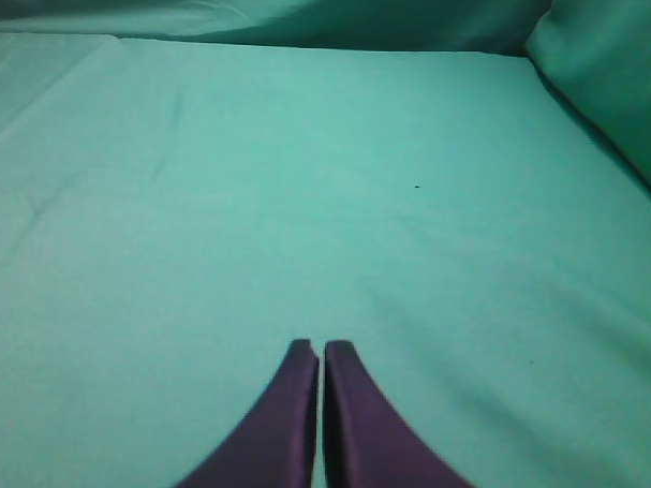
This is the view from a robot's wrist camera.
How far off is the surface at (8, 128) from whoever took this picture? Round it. 0.48 metres
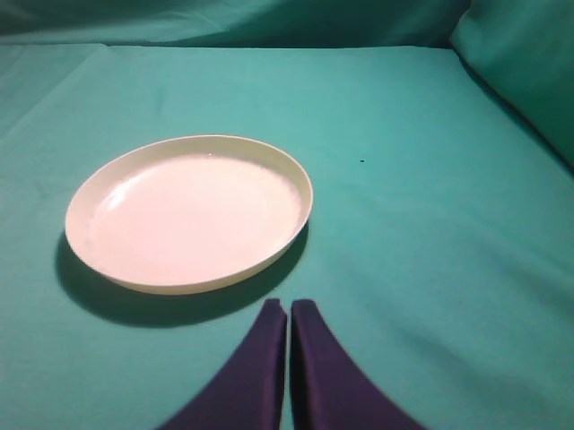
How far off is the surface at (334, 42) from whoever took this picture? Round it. 0.69 metres
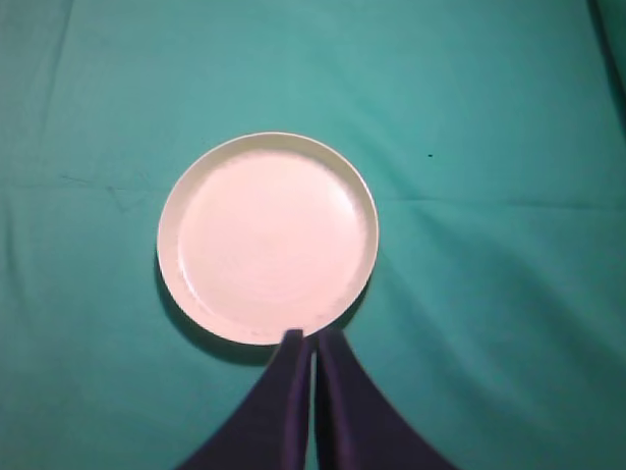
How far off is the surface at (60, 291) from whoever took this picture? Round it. 0.45 metres
